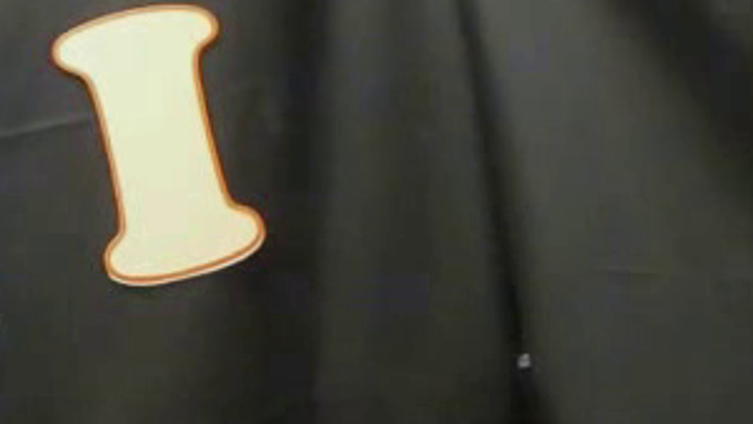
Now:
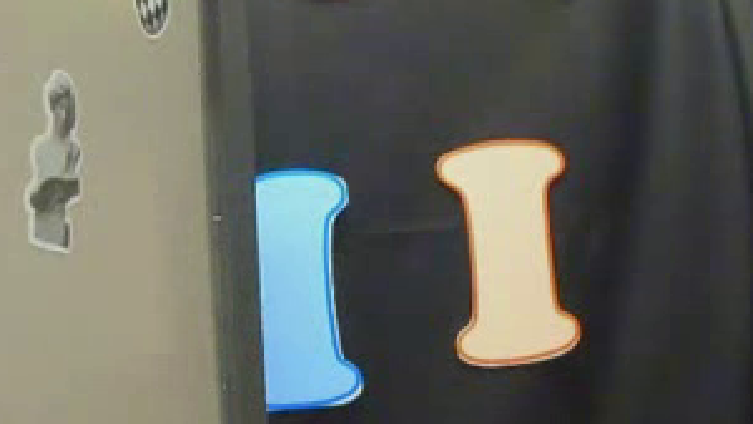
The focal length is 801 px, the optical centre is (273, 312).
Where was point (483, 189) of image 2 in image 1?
[113, 71]
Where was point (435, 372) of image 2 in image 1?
[84, 300]
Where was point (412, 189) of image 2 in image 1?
[25, 84]
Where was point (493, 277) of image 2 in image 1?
[138, 174]
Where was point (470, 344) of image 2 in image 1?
[122, 261]
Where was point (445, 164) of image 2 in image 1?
[63, 48]
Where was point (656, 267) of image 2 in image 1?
[360, 139]
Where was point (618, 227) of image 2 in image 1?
[305, 97]
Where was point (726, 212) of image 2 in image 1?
[434, 64]
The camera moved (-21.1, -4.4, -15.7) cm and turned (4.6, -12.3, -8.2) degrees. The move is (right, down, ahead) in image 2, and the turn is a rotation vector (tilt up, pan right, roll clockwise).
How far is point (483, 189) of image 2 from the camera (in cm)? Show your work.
In image 1: (113, 71)
Lens distortion: too large to triangulate
Estimated depth ≈ 93.5 cm
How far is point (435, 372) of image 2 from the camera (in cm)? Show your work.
In image 1: (84, 300)
Lens distortion: too large to triangulate
Estimated depth ≈ 93.7 cm
